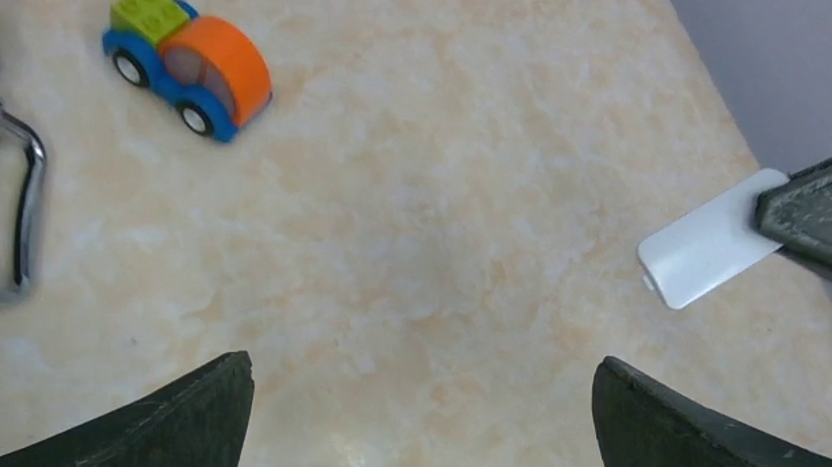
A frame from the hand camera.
How far should you strafe to line up with the green brick? Left: 15.9 cm
How far forward of the tool tip is the green brick, along the tool axis? About 26.9 cm
